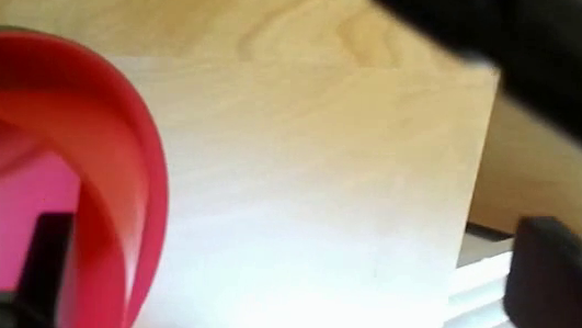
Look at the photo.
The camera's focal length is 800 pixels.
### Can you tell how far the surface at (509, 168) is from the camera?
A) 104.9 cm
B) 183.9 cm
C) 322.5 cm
B) 183.9 cm

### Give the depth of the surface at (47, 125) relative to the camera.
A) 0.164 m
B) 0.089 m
A) 0.164 m

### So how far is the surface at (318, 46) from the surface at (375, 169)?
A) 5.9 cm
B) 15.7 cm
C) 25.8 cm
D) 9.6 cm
D) 9.6 cm

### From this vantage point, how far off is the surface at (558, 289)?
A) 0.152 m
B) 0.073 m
A) 0.152 m

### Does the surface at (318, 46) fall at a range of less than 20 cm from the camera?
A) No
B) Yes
A) No

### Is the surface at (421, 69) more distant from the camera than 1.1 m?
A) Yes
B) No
B) No

